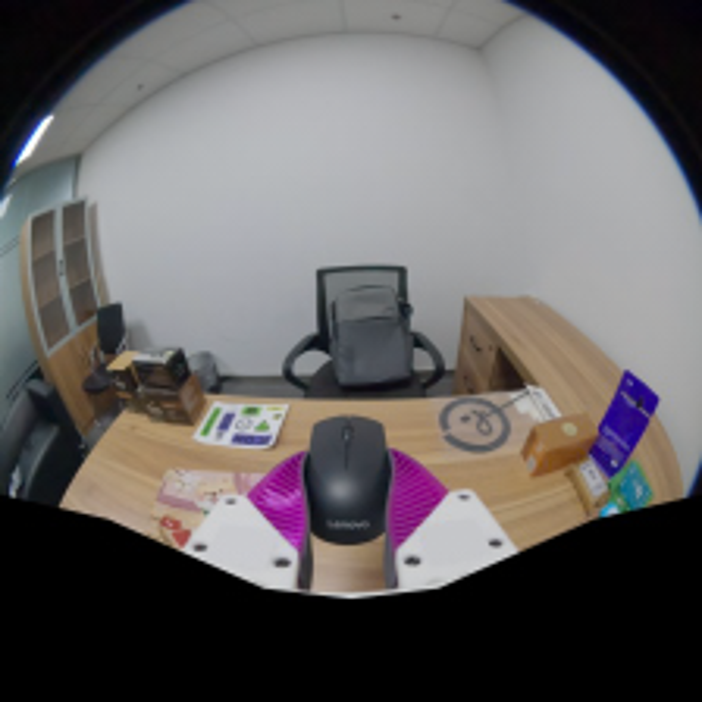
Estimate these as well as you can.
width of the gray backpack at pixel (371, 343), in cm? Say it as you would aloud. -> Thirty-one centimetres.
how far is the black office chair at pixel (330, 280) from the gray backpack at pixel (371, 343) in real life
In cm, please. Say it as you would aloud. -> Thirty-seven centimetres.
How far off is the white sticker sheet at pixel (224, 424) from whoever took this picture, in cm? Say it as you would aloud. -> Fifty-five centimetres.
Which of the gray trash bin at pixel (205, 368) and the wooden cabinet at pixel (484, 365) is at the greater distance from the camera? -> The gray trash bin.
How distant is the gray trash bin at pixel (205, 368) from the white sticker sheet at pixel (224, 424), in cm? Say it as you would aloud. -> One hundred forty-nine centimetres.
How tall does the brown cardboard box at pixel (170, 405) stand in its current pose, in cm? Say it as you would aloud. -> Nine centimetres.
